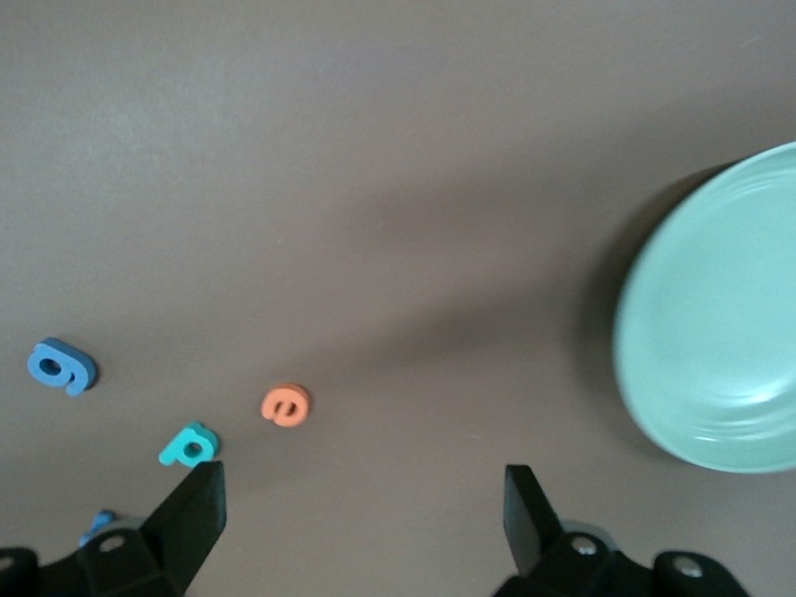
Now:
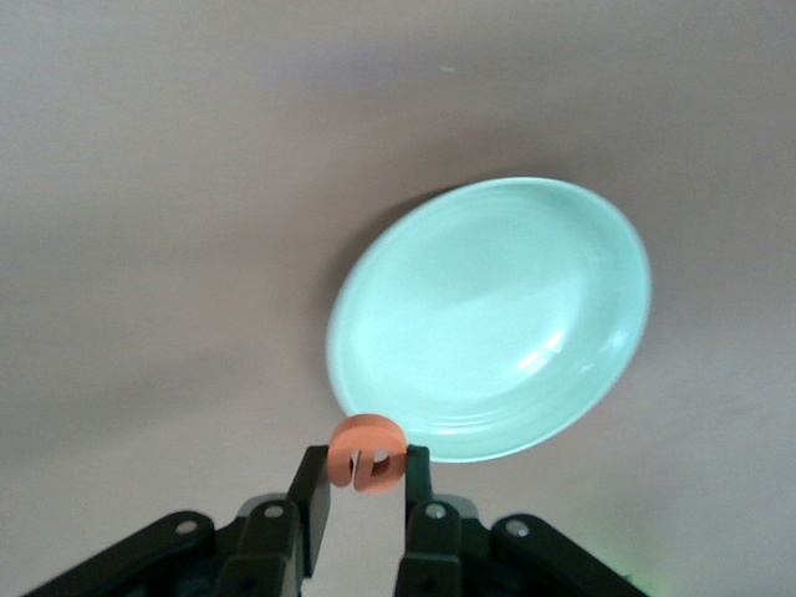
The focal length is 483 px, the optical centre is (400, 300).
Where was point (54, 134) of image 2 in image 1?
[396, 107]
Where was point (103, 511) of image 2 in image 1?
[344, 505]
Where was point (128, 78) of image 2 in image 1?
[467, 57]
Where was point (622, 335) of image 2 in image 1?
out of view
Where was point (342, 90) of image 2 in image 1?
[647, 65]
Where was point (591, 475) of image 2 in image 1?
out of view
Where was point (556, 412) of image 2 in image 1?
out of view
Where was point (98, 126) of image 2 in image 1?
[434, 99]
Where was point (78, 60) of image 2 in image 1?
[432, 42]
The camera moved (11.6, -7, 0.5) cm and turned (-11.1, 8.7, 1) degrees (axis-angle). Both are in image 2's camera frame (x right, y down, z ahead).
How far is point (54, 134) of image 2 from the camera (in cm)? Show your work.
Same point in image 1: (396, 107)
Lens distortion: small
Without the rotation = (396, 107) rotated by (11.1, -8.7, -1) degrees = (313, -15)
Shift in x = 313 - 54 = 259 px
Pixels from centre = 313 - 400 = -87 px
Depth = (focal length * move right - pixels from centre * move ahead) / shift = (483 * 11.6 - (-87) * 0.5) / 259 = (5602.8 - (-43.5)) / 259 = 5646.3 / 259 = 21.8 cm
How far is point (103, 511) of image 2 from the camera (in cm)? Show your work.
Same point in image 1: (344, 505)
Lens distortion: small
Without the rotation = (344, 505) rotated by (11.1, -8.7, -1) degrees = (276, 407)
Shift in x = 276 - 103 = 173 px
Pixels from centre = 276 - 400 = -124 px
Depth = (focal length * move right - pixels from centre * move ahead) / shift = (483 * 11.6 - (-124) * 0.5) / 173 = (5602.8 - (-62)) / 173 = 5664.8 / 173 = 32.7 cm
